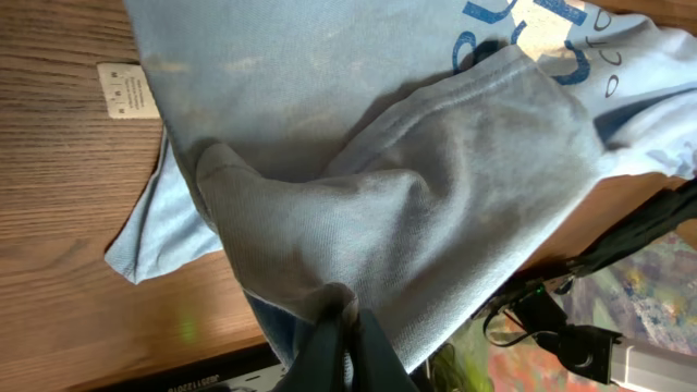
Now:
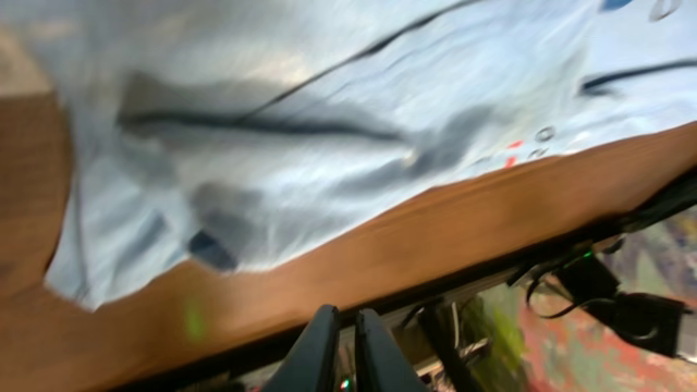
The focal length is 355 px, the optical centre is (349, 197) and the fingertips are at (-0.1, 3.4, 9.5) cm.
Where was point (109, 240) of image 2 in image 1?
[163, 226]
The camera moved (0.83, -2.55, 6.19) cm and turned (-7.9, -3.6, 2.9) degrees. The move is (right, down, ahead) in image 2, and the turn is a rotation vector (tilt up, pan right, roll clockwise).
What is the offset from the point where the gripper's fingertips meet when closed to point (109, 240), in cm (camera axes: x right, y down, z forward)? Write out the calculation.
Match in image 1: (163, 226)
Lens distortion: small
Without the rotation = (163, 226) rotated by (7.9, 3.6, -2.9) degrees = (192, 185)
Disparity in x = 192 - 109 = 83 px
Pixels from centre = 192 - 349 = -157 px
Depth = (focal length · move right - pixels from centre · move ahead) / disparity = (355 · 0.83 - (-157) · 6.19) / 83 = (294.65 - (-971.83)) / 83 = 1266.48 / 83 = 15.3 cm
Right of the camera ≈ -10.5 cm
Down from the camera ≈ 1.9 cm
Offset = (right, down, depth) - fingertips = (-10.5, 1.9, 15.3) - (-0.1, 3.4, 9.5) = (-10.4, -1.5, 5.8) cm
If I closed now, would that point be between the fingertips? no
